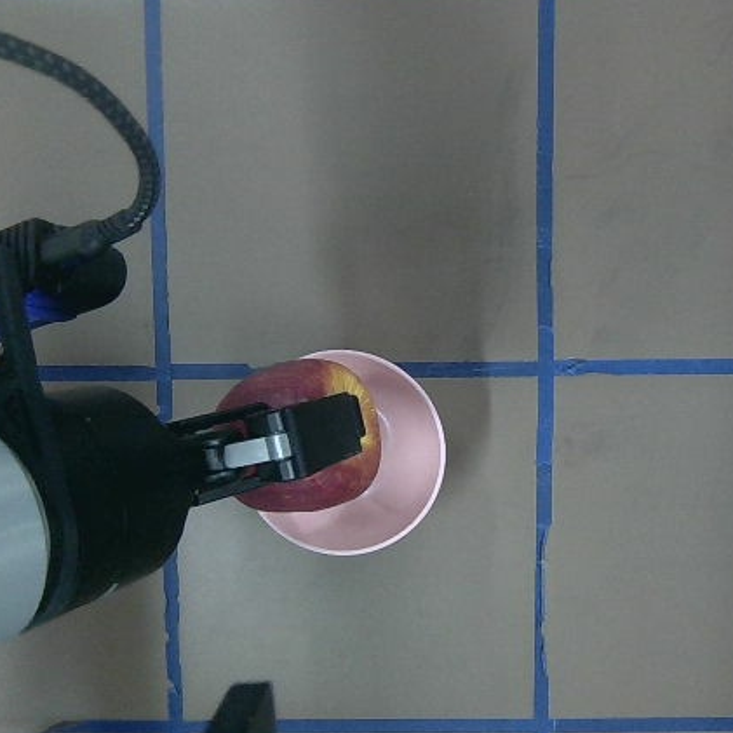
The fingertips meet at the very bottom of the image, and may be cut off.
- From the wrist camera, does the apple at x=284, y=385 show up left or right of the gripper?
- Left.
- in my own camera frame should I move up or down so I'm pointing straight at the apple at x=284, y=385
- Up.
- Quick one: depth of the apple at x=284, y=385 in inches?
- 15.0 inches.
